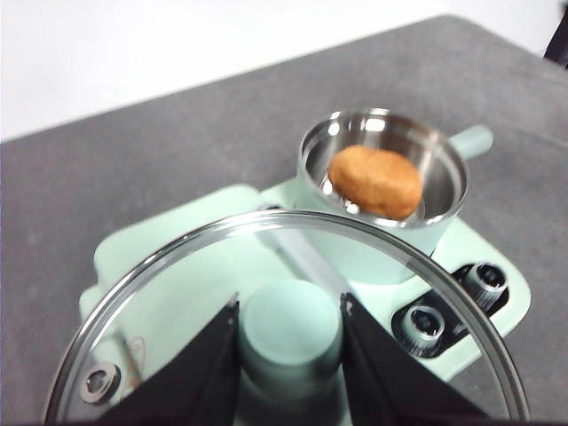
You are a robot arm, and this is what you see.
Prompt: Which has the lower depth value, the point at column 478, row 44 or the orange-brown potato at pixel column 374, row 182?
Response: The orange-brown potato at pixel column 374, row 182

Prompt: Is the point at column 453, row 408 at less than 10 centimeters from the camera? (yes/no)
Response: Yes

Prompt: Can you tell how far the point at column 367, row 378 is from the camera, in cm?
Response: 8.8 centimeters

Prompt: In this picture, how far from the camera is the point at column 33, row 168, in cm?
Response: 53.8 centimeters

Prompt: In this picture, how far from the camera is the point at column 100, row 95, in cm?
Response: 60.6 centimeters

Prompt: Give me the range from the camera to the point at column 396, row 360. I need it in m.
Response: 0.083 meters

